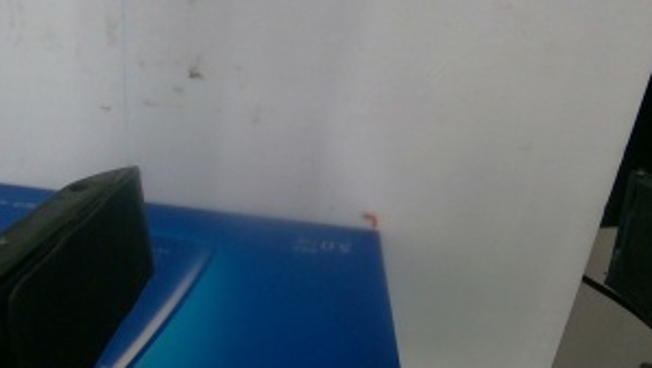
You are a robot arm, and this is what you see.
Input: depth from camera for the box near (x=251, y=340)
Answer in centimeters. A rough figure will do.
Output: 19 cm.
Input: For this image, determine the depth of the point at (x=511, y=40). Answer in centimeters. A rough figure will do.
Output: That's 25 cm.
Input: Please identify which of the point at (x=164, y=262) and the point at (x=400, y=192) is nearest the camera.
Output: The point at (x=164, y=262) is the nearer one.
